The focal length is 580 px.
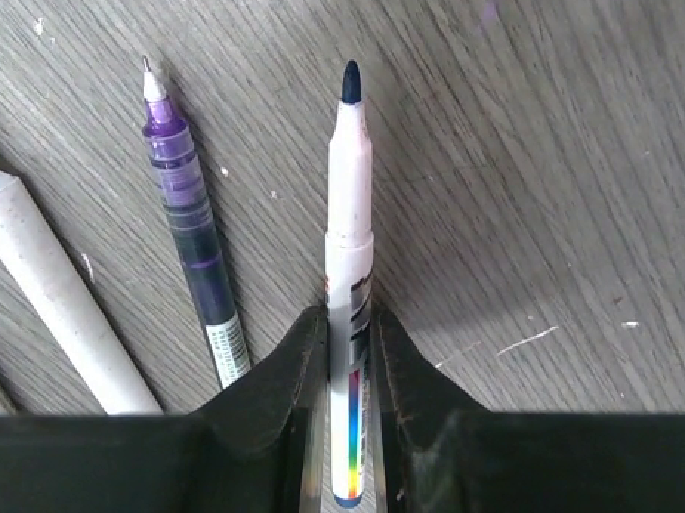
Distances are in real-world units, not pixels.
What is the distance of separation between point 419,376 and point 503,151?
0.165 feet

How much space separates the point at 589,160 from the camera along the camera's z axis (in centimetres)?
11.5

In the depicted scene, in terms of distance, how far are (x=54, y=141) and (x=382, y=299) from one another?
0.274 feet

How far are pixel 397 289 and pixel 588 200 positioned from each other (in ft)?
0.158

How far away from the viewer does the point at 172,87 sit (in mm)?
118

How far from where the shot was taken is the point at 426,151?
11.9cm

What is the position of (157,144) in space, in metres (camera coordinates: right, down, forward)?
(-0.037, -0.022, 0.116)

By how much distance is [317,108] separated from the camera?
0.116 m

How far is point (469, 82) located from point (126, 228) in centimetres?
8.7

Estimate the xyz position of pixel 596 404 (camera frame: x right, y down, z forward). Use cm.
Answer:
(7.1, 4.1, 15.9)

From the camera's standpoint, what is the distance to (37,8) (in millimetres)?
111

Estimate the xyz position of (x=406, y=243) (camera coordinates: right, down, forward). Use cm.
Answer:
(1.5, -0.3, 13.4)

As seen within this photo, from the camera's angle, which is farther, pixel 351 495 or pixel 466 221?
pixel 351 495

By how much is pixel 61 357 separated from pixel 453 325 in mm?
116

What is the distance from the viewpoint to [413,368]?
10.0 centimetres

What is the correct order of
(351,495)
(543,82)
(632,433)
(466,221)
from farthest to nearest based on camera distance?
(351,495)
(466,221)
(543,82)
(632,433)

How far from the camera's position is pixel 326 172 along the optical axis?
4.92 inches

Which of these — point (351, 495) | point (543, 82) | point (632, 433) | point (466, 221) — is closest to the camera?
point (632, 433)

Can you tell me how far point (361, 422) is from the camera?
0.145 m

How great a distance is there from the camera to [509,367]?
6.07 inches

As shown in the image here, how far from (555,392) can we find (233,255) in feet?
0.309

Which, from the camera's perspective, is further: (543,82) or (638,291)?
(638,291)

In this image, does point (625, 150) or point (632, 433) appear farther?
point (625, 150)
